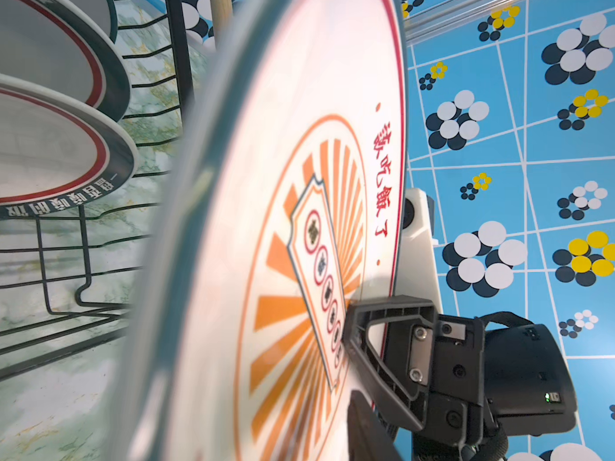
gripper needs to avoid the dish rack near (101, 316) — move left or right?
right
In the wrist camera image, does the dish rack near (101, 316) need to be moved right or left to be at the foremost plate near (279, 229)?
right
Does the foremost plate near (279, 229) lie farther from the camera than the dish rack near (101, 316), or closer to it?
closer
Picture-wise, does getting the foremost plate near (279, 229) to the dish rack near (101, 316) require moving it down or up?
down
